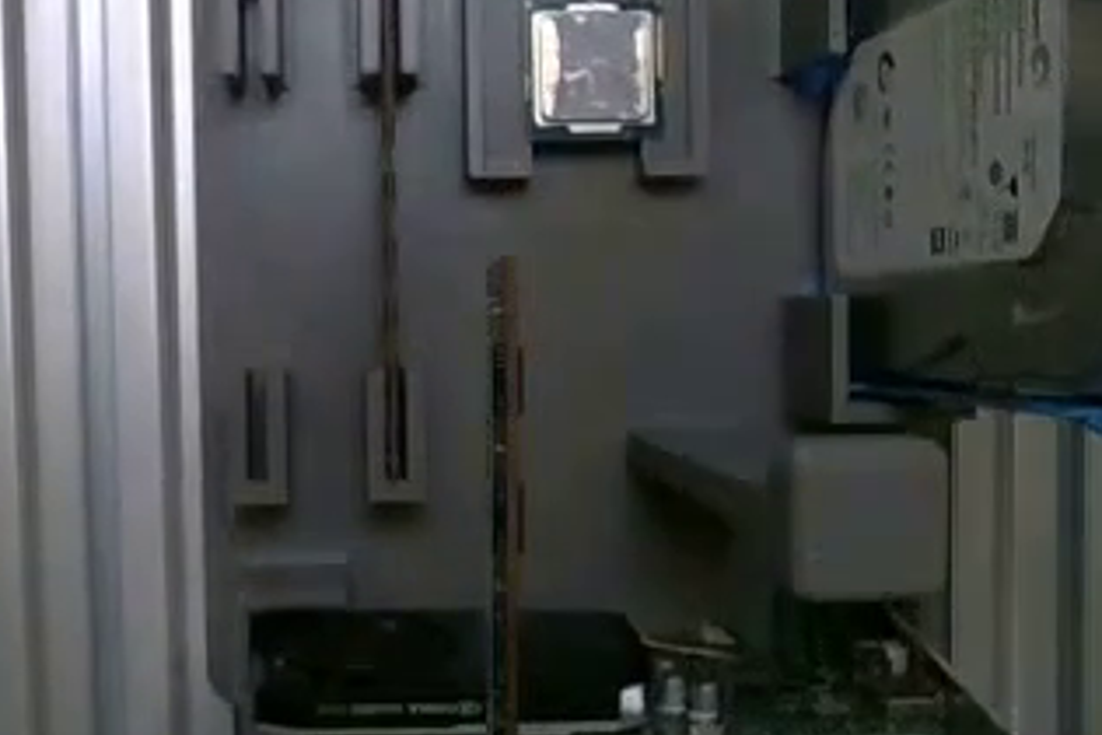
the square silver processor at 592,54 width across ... 3 cm
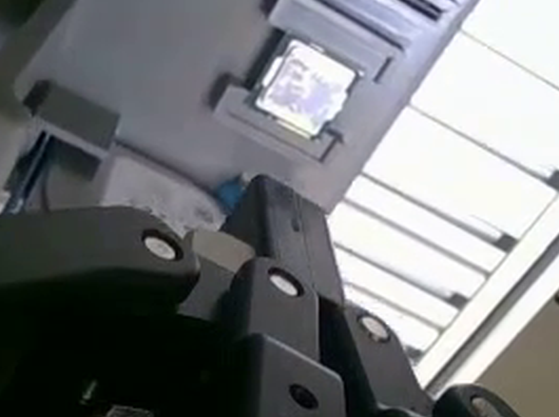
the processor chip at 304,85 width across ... 3 cm
